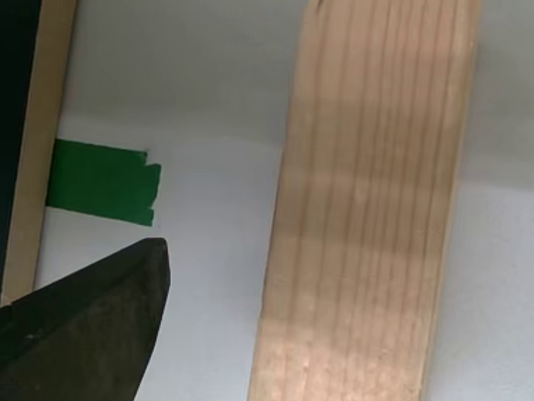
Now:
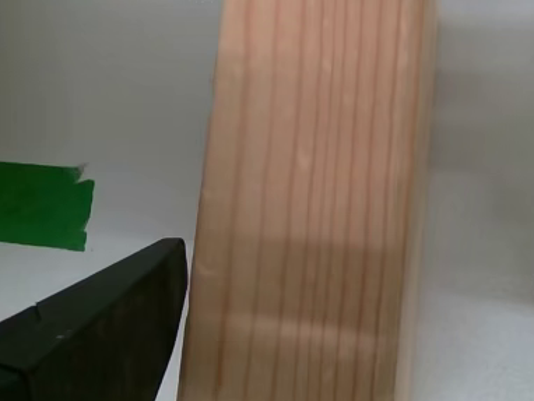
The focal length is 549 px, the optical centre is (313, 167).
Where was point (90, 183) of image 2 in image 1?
[157, 167]
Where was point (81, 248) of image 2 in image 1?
[149, 223]
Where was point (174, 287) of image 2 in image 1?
on the gripper
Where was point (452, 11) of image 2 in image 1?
[491, 33]
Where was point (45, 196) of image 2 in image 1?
[117, 175]
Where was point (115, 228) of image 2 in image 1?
[179, 208]
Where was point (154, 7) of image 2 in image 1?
[216, 9]
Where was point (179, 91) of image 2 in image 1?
[238, 90]
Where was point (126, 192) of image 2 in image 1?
[189, 177]
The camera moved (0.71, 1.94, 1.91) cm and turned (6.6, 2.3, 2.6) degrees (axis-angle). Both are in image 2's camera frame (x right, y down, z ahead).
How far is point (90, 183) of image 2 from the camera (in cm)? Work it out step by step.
Same point in image 1: (157, 167)
Lens distortion: small
With the camera's turn undone = (157, 167) rotated by (-6.6, -2.3, -2.6) degrees = (133, 239)
Shift in y = 239 - 183 = 56 px
Pixels from centre = 239 - 167 = 72 px
Depth = (focal length * move down - pixels from centre * move ahead) / shift = (549 * 1.94 - 72 * 1.91) / 56 = (1065.06 - 137.52) / 56 = 927.54 / 56 = 16.6 cm
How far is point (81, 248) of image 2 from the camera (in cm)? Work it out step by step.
Same point in image 1: (149, 223)
Lens distortion: small
With the camera's turn undone = (149, 223) rotated by (-6.6, -2.3, -2.6) degrees = (125, 297)
Shift in y = 297 - 248 = 49 px
Pixels from centre = 297 - 167 = 130 px
Depth = (focal length * move down - pixels from centre * move ahead) / shift = (549 * 1.94 - 130 * 1.91) / 49 = (1065.06 - 248.3) / 49 = 816.76 / 49 = 16.7 cm
